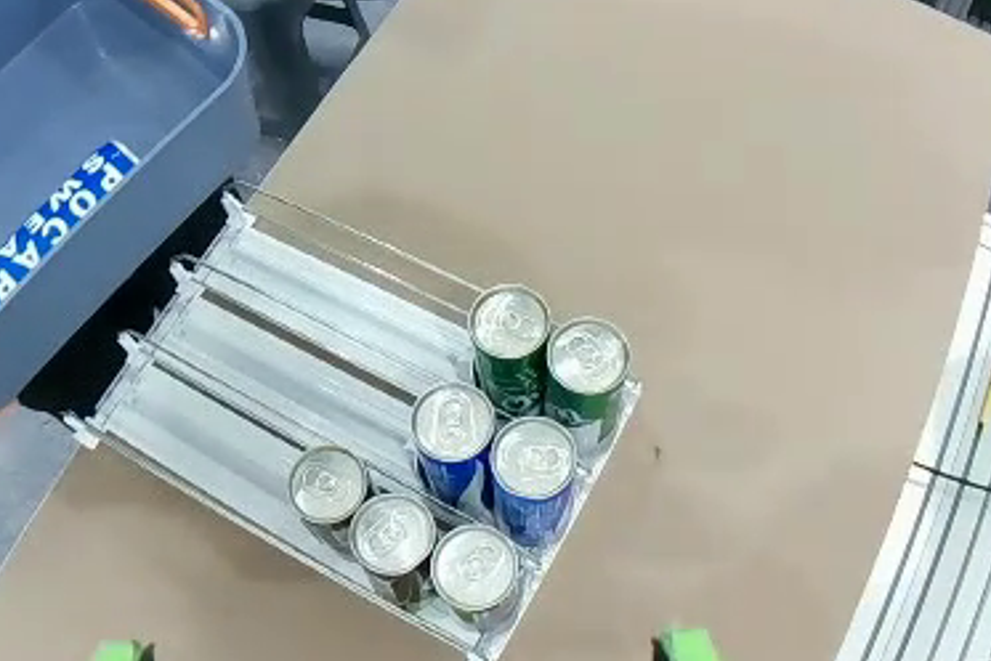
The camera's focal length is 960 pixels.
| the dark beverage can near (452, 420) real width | 4.5 cm |
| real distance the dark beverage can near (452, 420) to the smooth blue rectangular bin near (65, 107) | 37.0 cm |
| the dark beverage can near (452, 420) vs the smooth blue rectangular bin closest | the dark beverage can |
